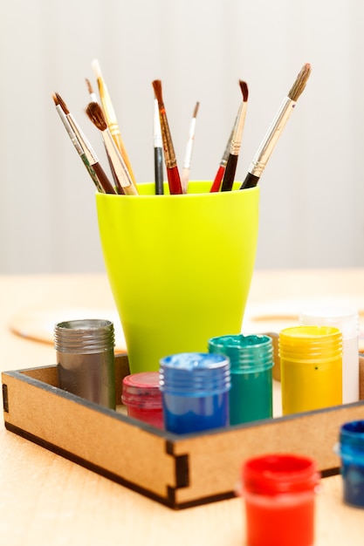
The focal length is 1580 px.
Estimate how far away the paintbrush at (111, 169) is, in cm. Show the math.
Edge pixels: (85, 78), (117, 193)
Real size across the view ≈ 7.3 cm
Apparent size = √((117 - 85)² + (193 - 78)²) = 119 px
Distance from the camera = focal length · real size / apparent size = 1580 · 7.3 / 119 = 96.9 cm
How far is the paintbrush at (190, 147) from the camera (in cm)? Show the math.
Edge pixels: (196, 101), (183, 193)
Real size across the view ≈ 6.2 cm
Apparent size = √((196 - 183)² + (193 - 101)²) = 93 px
Distance from the camera = focal length · real size / apparent size = 1580 · 6.2 / 93 = 105.3 cm
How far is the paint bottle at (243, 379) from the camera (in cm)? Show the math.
Edge pixels: (241, 333), (241, 424)
Real size across the view ≈ 4.9 cm
Apparent size = 424 - 333 = 91 px
Distance from the camera = focal length · real size / apparent size = 1580 · 4.9 / 91 = 85.1 cm
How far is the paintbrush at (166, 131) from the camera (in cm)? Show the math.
Edge pixels: (157, 79), (176, 195)
Real size across the view ≈ 7.0 cm
Apparent size = √((176 - 157)² + (195 - 79)²) = 118 px
Distance from the camera = focal length · real size / apparent size = 1580 · 7.0 / 118 = 93.7 cm
